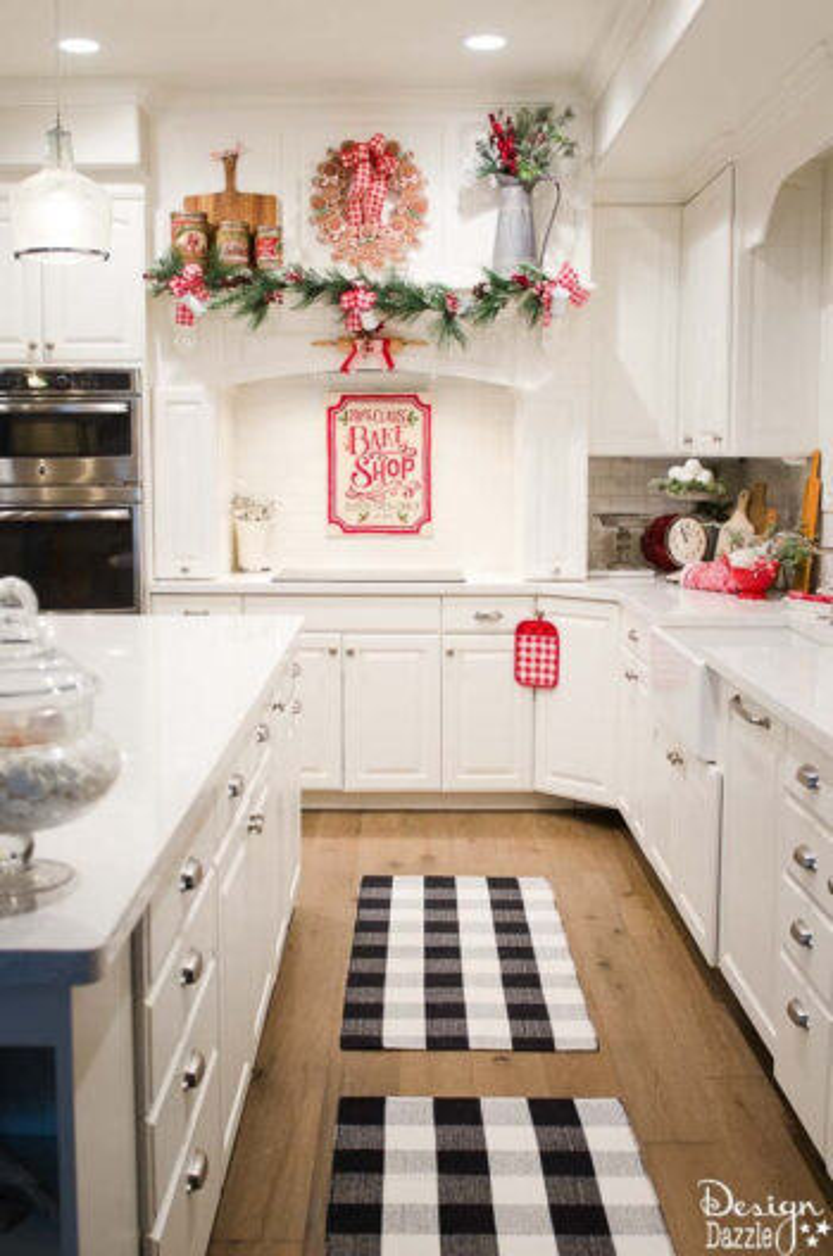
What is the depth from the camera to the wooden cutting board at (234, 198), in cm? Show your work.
Edge pixels: (181, 207), (280, 208)
Real span parallel to the image plane ≈ 36.7 cm
Apparent span = sqrt((280 - 181)^2 + (208 - 207)^2) = 99 px
Focal length ≈ 1260 px
Depth = focal length * real span / apparent span = 1260 * 36.7 / 99 = 467.1 cm
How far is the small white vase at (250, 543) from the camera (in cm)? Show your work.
Edge pixels: (252, 520), (252, 573)
Real span parallel to the image plane ≈ 21.6 cm
Apparent span = 573 - 520 = 53 px
Depth = focal length * real span / apparent span = 1260 * 21.6 / 53 = 513.5 cm
